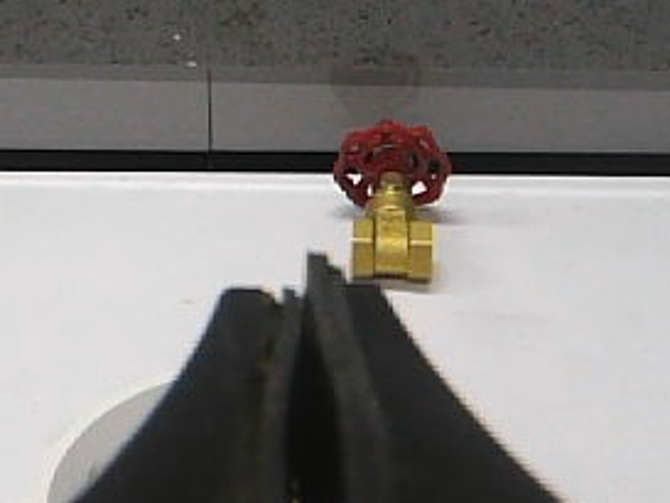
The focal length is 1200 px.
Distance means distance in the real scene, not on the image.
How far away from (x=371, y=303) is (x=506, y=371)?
34.4cm

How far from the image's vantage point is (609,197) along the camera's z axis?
0.576 m

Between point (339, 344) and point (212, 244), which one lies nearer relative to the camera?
point (339, 344)

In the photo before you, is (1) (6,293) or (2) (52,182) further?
(2) (52,182)

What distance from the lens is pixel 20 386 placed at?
44.5 centimetres

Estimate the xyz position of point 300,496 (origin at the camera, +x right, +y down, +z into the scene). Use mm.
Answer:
(-3, 24, 122)

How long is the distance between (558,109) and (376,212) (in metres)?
0.126

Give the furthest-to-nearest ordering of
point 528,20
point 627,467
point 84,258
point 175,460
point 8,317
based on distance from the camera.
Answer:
point 528,20
point 84,258
point 8,317
point 627,467
point 175,460

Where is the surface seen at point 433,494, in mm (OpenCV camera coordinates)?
(6, 16, 84)

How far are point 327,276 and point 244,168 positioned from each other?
48.0 cm

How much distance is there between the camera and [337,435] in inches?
3.87

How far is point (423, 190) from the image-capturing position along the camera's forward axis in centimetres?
55.8

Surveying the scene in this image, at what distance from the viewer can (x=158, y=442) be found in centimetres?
9.2

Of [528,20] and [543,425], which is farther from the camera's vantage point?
[528,20]

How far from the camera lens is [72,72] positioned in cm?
57.2

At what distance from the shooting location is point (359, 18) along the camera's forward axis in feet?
1.835

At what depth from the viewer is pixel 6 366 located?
45.5 centimetres

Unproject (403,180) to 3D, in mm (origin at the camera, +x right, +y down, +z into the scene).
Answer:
(31, -32, 541)

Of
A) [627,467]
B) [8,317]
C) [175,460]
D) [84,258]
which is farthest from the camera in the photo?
[84,258]

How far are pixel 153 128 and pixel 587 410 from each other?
26.2 centimetres

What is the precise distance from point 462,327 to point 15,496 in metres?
0.181

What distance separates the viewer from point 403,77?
578 millimetres

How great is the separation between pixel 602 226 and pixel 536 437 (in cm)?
15.8
